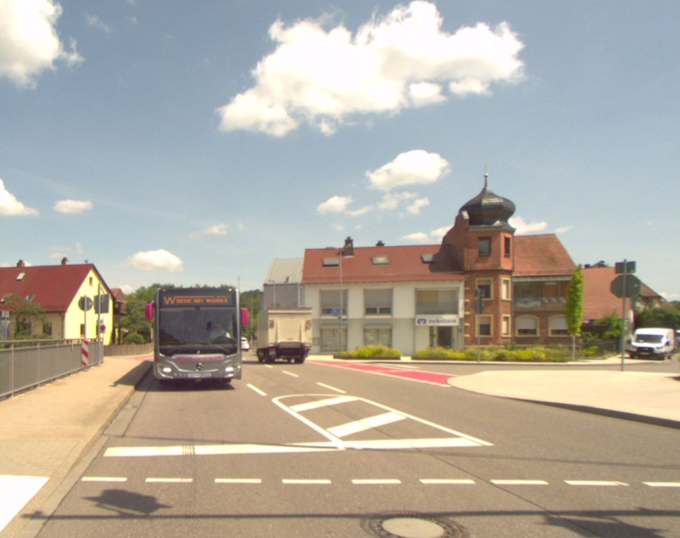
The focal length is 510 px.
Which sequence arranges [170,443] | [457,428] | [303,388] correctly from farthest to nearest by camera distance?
1. [303,388]
2. [457,428]
3. [170,443]

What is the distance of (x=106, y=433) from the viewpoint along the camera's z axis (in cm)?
770

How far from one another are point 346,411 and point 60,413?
237 inches

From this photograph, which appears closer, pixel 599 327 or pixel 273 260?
pixel 599 327

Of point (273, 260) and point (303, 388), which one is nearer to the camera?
point (303, 388)

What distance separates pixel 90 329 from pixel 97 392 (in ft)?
125

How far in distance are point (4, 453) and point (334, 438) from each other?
16.3ft

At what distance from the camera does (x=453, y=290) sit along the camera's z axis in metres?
44.8

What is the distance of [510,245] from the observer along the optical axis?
44973 mm

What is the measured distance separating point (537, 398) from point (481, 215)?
31.7 m

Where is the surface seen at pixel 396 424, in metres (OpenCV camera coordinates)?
(0.95, 2.82, 9.53)

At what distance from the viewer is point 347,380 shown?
727 inches

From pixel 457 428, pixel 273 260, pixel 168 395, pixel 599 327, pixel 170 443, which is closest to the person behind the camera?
pixel 170 443

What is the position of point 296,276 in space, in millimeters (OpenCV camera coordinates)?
(-5962, 940, 67090)

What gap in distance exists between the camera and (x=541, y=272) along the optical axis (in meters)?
46.5

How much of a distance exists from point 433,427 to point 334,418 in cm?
183

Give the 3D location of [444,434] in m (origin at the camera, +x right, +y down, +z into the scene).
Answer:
(1.64, 2.76, 8.87)

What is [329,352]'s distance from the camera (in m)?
42.6

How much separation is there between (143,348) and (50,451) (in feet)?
134

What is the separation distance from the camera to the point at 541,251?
4945 centimetres

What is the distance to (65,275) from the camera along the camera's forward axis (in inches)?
1815

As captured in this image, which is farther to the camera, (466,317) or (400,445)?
(466,317)

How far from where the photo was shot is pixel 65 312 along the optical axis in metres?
42.1
